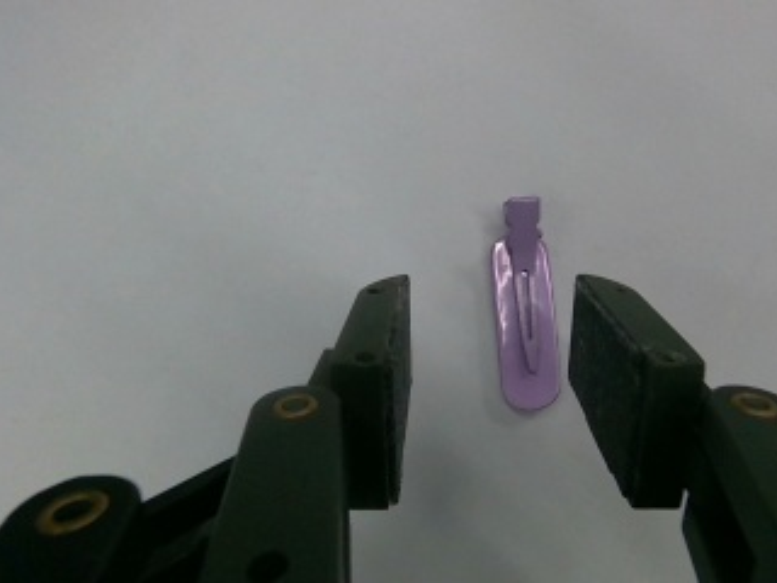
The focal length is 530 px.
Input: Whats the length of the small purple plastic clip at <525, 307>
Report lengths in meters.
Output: 0.054 m.
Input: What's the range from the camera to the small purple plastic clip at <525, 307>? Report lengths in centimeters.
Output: 13.6 cm.
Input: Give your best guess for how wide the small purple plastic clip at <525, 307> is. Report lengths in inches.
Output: 0.6 in.
